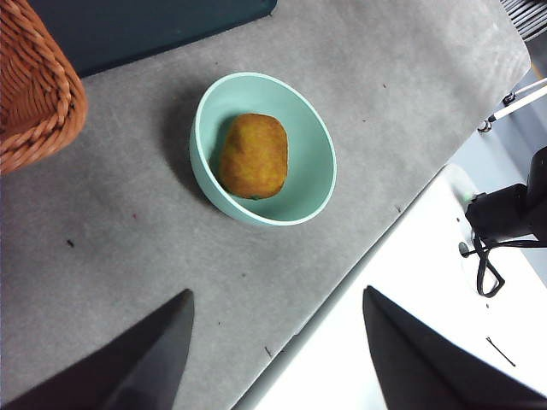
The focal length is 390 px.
1. Relative to the teal-green bowl located at [312, 145], where is the brownish-orange fruit located at [254, 155] along the camera's left/right, up/down and forward/back axes? Report lengths in cm. Round it. Use signs: + is left and down and forward.
[5, 1, -4]
2. Is the brownish-orange fruit located at [254, 155] too wide relative to a 13 cm gripper opening? Answer yes or no.
no
